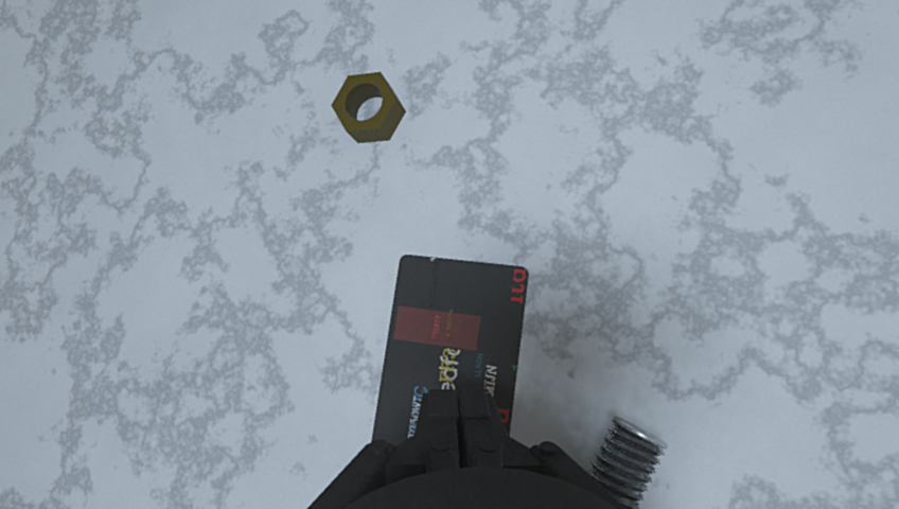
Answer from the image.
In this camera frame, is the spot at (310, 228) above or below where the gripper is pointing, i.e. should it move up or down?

up

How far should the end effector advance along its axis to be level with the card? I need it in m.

0.052 m

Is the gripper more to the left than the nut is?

no

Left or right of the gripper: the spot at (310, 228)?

left

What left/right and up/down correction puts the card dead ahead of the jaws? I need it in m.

0.000 m left / 0.009 m up

